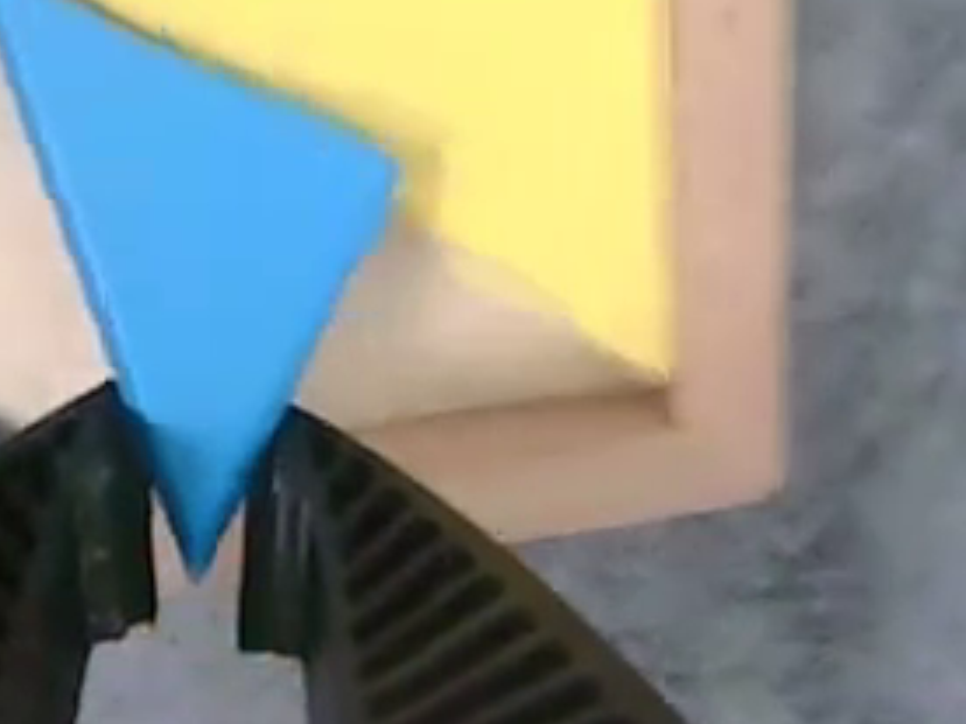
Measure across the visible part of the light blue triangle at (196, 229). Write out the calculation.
Actual size ~ 2.6 cm
Edges: (79, 272), (388, 159)
Size in the image = sqrt((388 - 79)**2 + (272 - 159)**2) = 329 px
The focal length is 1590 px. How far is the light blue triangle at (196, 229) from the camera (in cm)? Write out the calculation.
Depth = focal length * actual size / size in the image = 1590 * 2.6 / 329 = 12.6 cm
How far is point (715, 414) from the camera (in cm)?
15.9
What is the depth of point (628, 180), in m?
0.15
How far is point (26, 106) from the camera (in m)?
0.12
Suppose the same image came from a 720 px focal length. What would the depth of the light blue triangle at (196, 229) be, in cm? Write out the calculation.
Depth = focal length * actual size / size in the image = 720 * 2.6 / 329 = 5.7 cm
